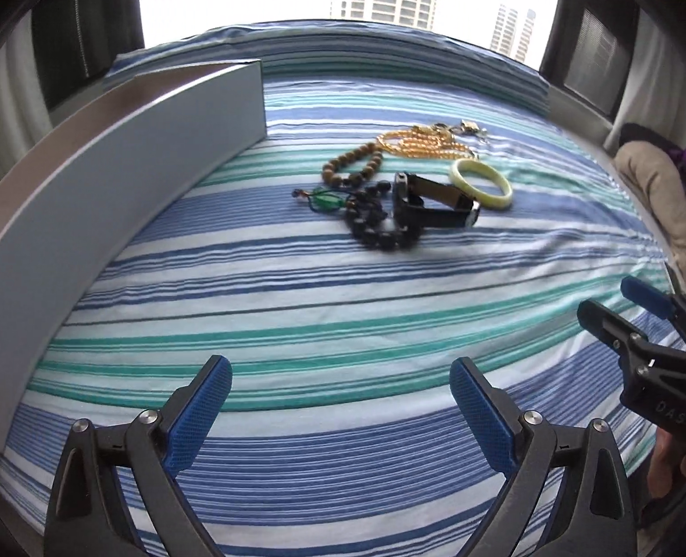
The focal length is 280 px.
1. At what distance from the camera does the small green pendant appear? [inches] Answer in a sentence.
Along the camera's viewing axis, the small green pendant is 8.5 inches out.
